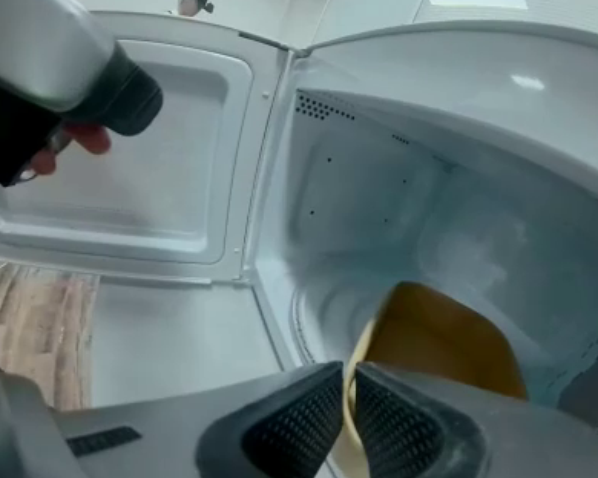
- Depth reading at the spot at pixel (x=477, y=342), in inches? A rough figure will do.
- 6 inches
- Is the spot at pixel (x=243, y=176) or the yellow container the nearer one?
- the yellow container
